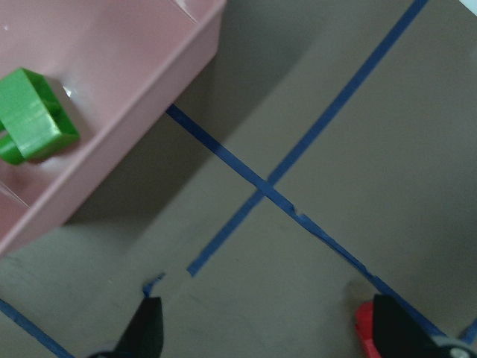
Aiming the tool tip at the red block at <365, 331> without moving forward requires 9 cm to the right and 9 cm down.
From the lens, the red block at <365, 331> is about 29 cm away.
